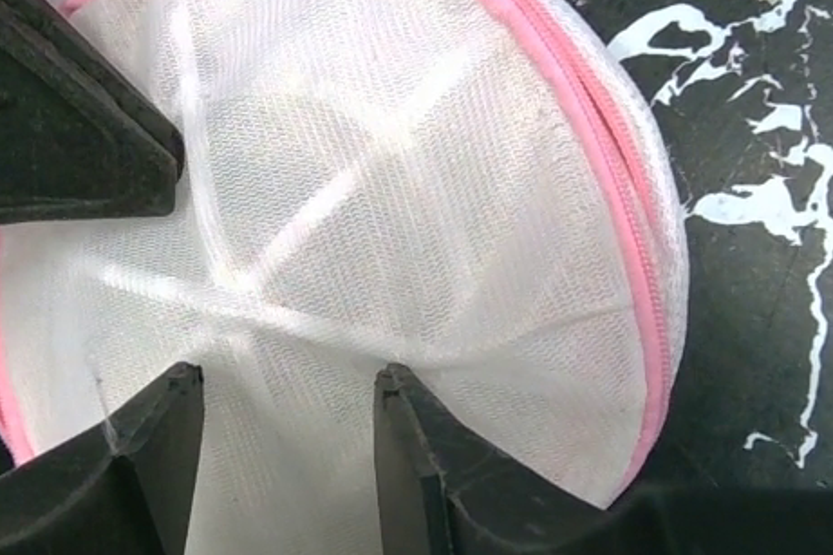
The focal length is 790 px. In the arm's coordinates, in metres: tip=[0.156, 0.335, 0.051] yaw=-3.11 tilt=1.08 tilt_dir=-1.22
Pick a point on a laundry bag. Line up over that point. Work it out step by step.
Laundry bag: at (421, 221)
Spot straight below the gripper: (297, 380)
Offset right in the picture ≈ 0.027 m
Offset up in the picture ≈ 0.028 m
Picture right, in the arm's axes = (cos(yaw), sin(yaw)) = (cos(-3.11), sin(-3.11)) = (-1.000, -0.032)
Picture up, in the arm's axes = (-sin(yaw), cos(yaw)) = (0.032, -1.000)
Move = offset right × picture right + offset up × picture up = 0.027 × (-1.000, -0.032) + 0.028 × (0.032, -1.000) = (-0.026, -0.029) m
Target = tip + move = (0.156, 0.335) + (-0.026, -0.029) = (0.130, 0.306) m
Length of the move = √((-0.026)² + (-0.029)²) = 0.039 m
Lined up before the move (within 0.02 m)? 0.039 ≥ 0.02, so no
